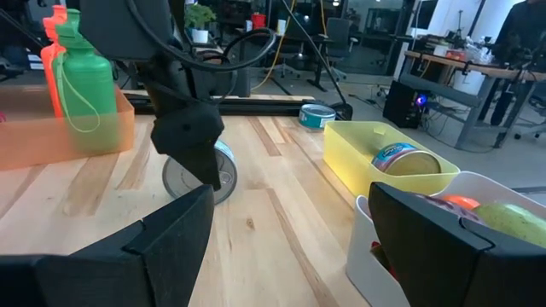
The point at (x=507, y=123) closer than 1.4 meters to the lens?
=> no
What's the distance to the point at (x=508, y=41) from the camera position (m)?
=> The distance between the camera and the point at (x=508, y=41) comes out to 2.83 meters.
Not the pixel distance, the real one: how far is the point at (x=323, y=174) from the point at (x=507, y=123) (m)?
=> Straight-line distance, the point at (x=323, y=174) to the point at (x=507, y=123): 3.74 meters.
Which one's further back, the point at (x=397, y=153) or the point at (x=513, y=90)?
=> Between the point at (x=397, y=153) and the point at (x=513, y=90), the greater distance from the camera belongs to the point at (x=513, y=90).
